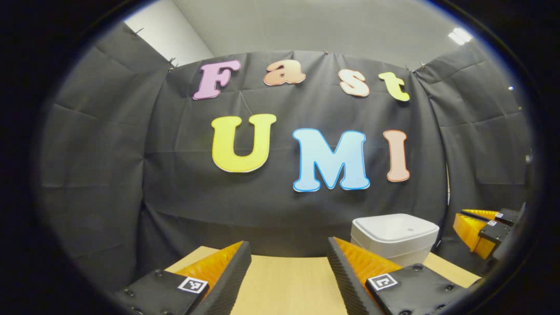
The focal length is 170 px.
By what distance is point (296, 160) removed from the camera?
2.568 feet

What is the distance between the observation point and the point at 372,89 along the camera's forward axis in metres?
0.805

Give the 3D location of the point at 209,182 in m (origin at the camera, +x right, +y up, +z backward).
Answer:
(-0.363, -0.136, -0.781)

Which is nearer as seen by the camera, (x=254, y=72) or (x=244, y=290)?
(x=244, y=290)

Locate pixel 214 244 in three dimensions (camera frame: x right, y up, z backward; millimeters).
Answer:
(-365, -531, -736)

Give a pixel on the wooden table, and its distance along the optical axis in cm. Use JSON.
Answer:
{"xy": [287, 294], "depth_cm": 39.7}

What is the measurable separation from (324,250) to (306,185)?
1.346 ft

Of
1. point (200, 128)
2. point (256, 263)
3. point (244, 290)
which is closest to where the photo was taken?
point (244, 290)

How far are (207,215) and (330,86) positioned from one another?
1.032m

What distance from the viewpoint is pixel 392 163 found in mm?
745

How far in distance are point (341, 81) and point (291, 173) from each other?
2.173ft

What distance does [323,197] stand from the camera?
745 mm

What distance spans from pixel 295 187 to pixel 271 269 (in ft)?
1.509

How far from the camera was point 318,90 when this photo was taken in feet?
2.717

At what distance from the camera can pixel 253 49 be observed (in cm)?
155.2

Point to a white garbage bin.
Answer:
(395, 237)

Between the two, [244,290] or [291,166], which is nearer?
[244,290]

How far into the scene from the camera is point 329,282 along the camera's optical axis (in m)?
0.456

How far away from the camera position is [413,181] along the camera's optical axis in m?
0.747
